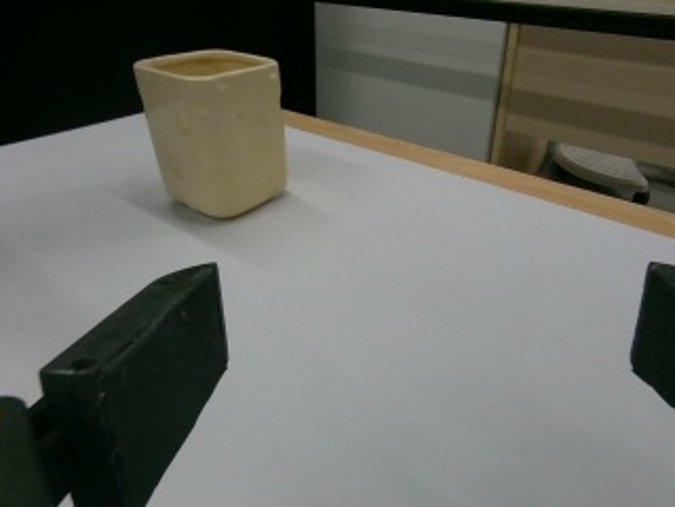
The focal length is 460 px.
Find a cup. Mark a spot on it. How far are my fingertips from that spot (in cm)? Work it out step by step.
Where the fingertips would meet: pixel (425, 279), depth ≈ 11.2 cm
Cup: pixel (216, 127), depth ≈ 31.3 cm
Forward = object depth - fingertip depth = 31.3 - 11.2 = 20.1 cm
Right of the fingertips ≈ -12.7 cm
Down from the fingertips ≈ -9.2 cm
Straight-line distance = √(forward² + right² + down²) = √(20.1² + (-12.7)² + (-9.2)²) = 25.5 cm
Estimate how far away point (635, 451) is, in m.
0.200
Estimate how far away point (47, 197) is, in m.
0.381
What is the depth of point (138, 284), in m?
0.289
